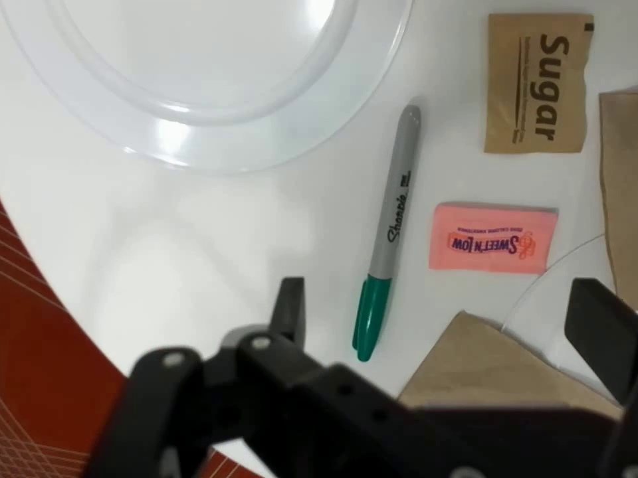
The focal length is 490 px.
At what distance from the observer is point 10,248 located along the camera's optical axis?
541mm

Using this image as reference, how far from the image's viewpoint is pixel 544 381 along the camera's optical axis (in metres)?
0.271

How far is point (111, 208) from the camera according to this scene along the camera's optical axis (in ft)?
0.825

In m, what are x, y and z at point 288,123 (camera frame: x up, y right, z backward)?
(0.055, -0.015, -0.235)

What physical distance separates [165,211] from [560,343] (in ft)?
0.740

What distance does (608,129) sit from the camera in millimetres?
230

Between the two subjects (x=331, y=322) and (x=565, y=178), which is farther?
(x=331, y=322)

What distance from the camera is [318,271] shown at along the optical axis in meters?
0.260

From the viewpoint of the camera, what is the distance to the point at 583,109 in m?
0.228

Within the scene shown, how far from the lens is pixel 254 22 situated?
0.221 meters

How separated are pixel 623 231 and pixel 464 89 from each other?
11.1cm

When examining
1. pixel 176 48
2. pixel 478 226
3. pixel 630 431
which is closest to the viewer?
pixel 630 431

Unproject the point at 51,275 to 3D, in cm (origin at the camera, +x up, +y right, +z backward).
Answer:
(-1.9, -13.9, -26.1)

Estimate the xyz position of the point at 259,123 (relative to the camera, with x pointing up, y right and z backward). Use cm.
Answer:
(5.6, -2.8, -23.5)

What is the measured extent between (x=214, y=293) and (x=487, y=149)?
16.0 cm

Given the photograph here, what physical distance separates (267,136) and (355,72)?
51mm

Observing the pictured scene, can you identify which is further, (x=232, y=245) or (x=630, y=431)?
(x=232, y=245)

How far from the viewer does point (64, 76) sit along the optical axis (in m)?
0.228

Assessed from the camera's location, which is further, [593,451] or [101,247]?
[101,247]

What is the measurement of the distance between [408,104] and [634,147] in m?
0.113

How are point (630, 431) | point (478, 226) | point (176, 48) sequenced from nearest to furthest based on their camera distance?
point (630, 431) → point (176, 48) → point (478, 226)

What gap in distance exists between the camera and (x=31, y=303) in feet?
1.828

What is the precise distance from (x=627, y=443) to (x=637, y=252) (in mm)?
211
